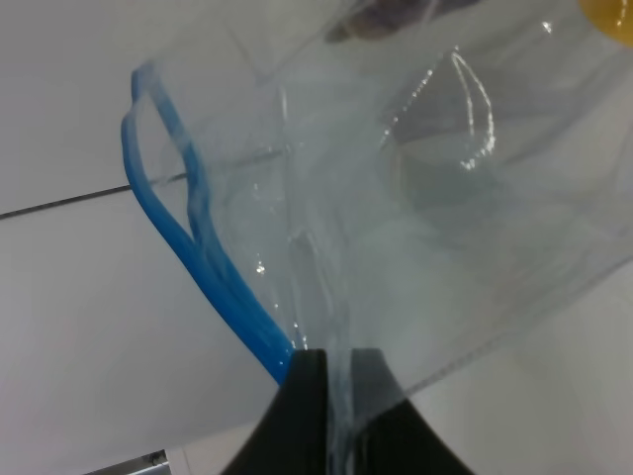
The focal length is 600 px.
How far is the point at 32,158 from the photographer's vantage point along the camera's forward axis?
40.9 cm

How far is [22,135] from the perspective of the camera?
0.410m

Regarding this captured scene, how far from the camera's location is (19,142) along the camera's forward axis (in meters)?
0.409

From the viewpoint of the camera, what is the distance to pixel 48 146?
41.1cm
